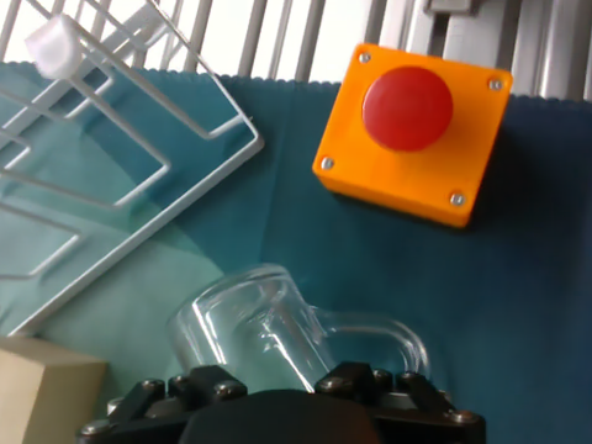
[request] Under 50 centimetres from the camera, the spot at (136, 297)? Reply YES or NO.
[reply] YES
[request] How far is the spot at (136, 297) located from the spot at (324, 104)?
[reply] 17.0 centimetres
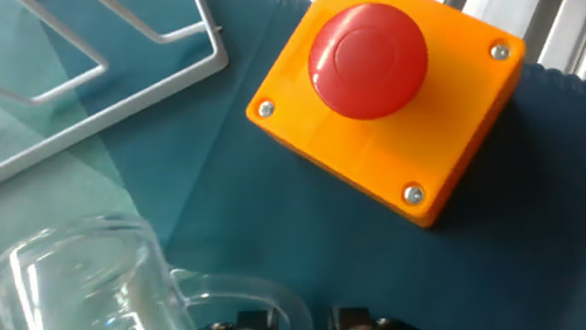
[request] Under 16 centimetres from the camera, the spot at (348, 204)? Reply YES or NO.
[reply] NO
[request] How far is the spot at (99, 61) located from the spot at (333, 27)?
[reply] 15.4 centimetres
